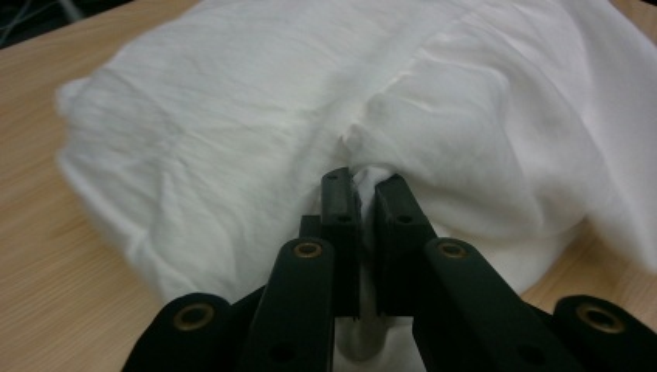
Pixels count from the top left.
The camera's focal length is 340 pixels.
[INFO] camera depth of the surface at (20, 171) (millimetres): 250
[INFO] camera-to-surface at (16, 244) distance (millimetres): 217
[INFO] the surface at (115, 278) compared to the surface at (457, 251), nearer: surface at (457, 251)
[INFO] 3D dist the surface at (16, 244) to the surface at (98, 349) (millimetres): 101
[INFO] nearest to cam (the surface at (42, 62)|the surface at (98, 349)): surface at (98, 349)
